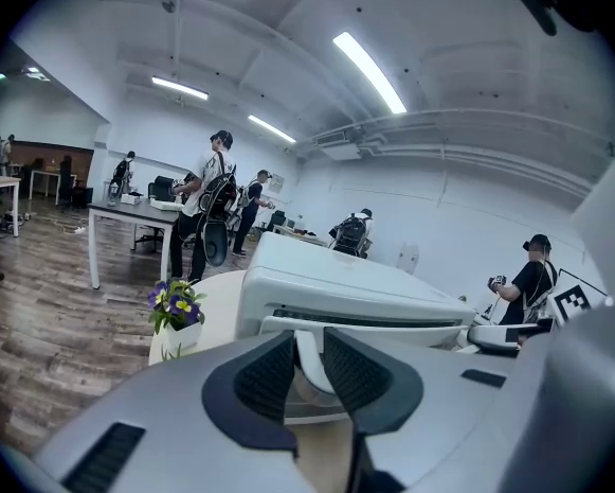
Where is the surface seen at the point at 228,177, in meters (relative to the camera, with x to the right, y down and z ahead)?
(-0.686, -0.602, 1.252)

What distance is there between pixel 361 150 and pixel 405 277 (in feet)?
11.665

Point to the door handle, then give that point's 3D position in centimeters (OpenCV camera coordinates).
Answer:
[395, 334], at (9.1, 9.0, 13.9)

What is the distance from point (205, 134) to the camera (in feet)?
10.170

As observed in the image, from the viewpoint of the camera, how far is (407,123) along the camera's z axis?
83.39 inches

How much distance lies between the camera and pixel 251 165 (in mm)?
4044

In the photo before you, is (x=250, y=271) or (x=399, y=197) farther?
(x=399, y=197)

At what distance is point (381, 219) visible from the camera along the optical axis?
286.7cm

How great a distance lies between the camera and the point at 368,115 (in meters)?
2.448

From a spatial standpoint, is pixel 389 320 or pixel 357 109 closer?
pixel 389 320

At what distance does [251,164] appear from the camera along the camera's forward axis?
4.028 meters

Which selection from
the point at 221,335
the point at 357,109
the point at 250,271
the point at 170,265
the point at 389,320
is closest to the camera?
the point at 250,271

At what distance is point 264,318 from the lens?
0.118m

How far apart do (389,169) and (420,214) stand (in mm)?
1226

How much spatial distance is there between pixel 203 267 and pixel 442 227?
3218mm

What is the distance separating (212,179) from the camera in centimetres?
120.4

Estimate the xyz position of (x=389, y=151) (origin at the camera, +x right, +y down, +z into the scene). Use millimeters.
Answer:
(1502, -1775, 2542)
